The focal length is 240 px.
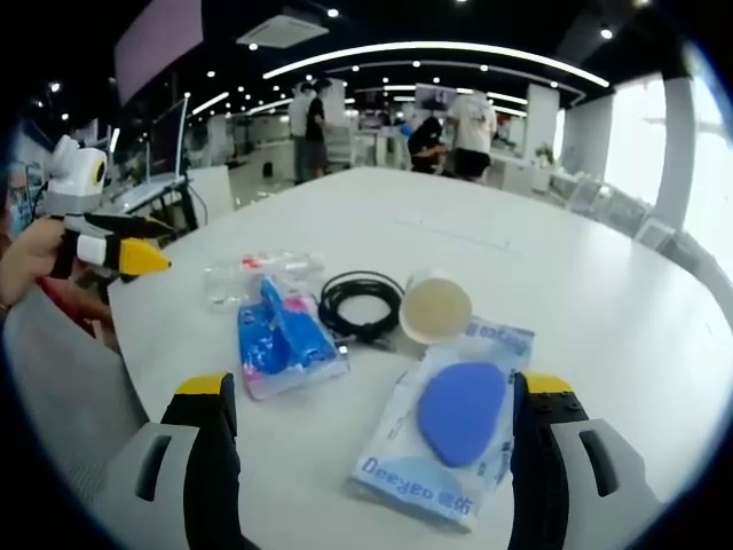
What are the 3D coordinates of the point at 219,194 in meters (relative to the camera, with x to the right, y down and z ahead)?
(-1.307, -0.652, 1.709)

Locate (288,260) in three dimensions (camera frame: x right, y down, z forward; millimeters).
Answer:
(-109, -12, 301)

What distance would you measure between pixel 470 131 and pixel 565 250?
7.277ft

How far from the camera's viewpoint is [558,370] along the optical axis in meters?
0.200

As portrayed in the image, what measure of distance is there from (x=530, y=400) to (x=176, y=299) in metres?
0.433

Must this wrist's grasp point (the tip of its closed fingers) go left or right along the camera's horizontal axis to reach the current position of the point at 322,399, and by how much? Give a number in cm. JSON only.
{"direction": "left", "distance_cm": 5.6}

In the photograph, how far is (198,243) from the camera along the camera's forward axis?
0.449 metres

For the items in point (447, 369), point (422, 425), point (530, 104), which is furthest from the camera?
point (530, 104)

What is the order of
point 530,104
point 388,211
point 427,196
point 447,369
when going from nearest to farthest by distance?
point 447,369 → point 388,211 → point 427,196 → point 530,104

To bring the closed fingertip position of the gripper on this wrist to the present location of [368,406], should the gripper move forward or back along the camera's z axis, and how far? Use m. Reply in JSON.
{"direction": "forward", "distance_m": 0.063}

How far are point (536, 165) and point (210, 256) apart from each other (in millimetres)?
3291

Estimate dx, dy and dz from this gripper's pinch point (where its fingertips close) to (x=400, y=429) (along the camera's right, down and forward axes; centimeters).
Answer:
(1.1, 7.2, 3.6)

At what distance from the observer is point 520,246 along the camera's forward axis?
45.2cm

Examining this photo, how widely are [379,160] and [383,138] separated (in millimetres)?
381

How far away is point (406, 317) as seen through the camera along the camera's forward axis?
0.228 m

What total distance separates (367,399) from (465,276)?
0.800 feet

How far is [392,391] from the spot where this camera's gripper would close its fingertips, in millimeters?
94

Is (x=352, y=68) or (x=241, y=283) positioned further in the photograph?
(x=352, y=68)

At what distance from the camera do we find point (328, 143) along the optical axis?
273.2 cm

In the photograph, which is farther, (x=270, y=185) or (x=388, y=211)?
(x=270, y=185)

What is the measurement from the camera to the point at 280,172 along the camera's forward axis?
4147mm

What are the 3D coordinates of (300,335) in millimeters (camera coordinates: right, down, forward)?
(-71, 64, 227)

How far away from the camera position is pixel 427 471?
5.20 inches

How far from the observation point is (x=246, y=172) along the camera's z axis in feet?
13.148

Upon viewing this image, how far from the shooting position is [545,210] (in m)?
0.726

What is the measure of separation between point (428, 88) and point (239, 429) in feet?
11.365

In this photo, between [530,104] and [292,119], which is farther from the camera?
[530,104]
